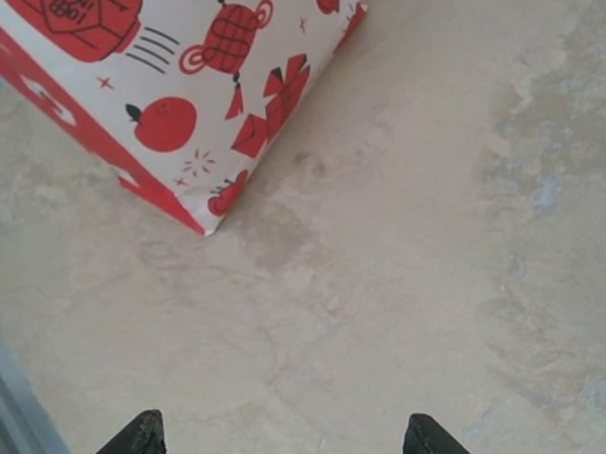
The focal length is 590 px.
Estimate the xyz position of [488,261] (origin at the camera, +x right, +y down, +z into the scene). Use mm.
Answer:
(100, 19, 319)

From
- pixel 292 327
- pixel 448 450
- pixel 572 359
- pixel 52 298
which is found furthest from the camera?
pixel 52 298

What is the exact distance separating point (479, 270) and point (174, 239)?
21.4cm

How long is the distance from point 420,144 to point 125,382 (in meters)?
0.247

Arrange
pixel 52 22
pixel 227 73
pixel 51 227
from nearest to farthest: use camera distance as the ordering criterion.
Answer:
1. pixel 52 22
2. pixel 227 73
3. pixel 51 227

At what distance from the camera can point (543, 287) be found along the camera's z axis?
11.87 inches

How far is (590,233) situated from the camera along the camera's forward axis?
304 mm

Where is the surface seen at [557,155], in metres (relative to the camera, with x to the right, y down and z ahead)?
(0.141, -0.040, 0.330)

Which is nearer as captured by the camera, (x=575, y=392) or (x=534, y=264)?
(x=575, y=392)

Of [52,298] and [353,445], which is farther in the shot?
[52,298]

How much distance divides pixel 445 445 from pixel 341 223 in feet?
0.946

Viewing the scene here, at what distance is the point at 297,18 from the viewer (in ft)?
1.151

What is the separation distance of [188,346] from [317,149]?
0.157 metres

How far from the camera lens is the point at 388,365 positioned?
0.316 metres

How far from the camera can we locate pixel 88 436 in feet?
1.231

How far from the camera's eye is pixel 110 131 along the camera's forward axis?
12.47 inches

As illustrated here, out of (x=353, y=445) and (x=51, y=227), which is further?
(x=51, y=227)

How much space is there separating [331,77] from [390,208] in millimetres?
121

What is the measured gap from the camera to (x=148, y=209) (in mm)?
442

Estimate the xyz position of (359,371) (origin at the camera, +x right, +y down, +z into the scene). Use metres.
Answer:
(0.031, 0.080, 0.321)

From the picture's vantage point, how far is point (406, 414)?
301 millimetres

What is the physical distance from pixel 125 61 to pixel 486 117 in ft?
0.694

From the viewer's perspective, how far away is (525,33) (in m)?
0.375
